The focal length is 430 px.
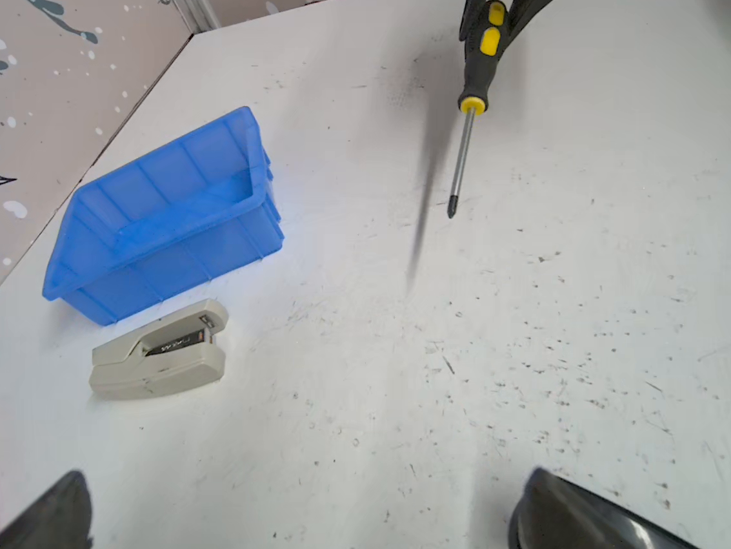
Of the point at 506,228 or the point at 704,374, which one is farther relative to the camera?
the point at 506,228

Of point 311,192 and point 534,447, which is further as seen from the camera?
point 311,192

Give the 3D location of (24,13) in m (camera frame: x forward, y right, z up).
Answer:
(0.481, -0.440, 0.315)

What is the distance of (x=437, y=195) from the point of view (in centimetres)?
34.0

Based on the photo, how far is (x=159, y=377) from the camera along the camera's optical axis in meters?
0.281

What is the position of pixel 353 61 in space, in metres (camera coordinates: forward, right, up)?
(0.486, -0.015, 0.229)

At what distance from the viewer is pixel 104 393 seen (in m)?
0.298

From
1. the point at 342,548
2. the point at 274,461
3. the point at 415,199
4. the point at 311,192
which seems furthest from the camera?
the point at 311,192

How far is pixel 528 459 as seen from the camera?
229 mm

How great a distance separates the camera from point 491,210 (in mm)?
318

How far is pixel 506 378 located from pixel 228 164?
1.003ft

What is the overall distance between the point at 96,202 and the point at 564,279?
1.335ft

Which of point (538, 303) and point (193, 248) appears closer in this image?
point (538, 303)

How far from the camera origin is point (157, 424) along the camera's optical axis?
291 millimetres

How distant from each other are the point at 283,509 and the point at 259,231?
0.587 feet

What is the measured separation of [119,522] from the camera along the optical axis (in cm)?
26.0

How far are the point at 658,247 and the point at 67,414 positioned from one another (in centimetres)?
41.6

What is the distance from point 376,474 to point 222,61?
1.894ft

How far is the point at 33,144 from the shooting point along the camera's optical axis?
50.4 centimetres

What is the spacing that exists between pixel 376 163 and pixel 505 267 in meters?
0.147

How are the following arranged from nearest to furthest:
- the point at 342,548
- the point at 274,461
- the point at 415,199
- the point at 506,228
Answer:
1. the point at 342,548
2. the point at 274,461
3. the point at 506,228
4. the point at 415,199

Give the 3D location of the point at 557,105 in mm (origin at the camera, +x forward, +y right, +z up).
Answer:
(358, 147, 125)

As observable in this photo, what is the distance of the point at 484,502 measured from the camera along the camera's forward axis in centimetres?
22.3
